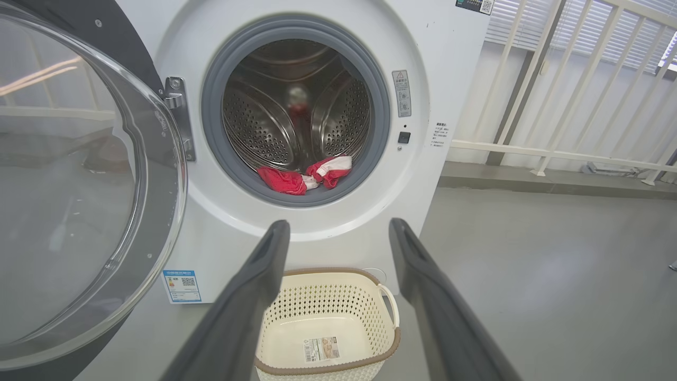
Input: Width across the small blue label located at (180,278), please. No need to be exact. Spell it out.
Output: Seventy-four millimetres.
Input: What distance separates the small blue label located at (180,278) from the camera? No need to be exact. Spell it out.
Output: Five hundred seventy-four millimetres.
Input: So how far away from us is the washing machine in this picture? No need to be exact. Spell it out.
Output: Three hundred twenty-four millimetres.
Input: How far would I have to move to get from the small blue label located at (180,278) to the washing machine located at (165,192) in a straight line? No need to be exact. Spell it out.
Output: Three hundred fifty-one millimetres.
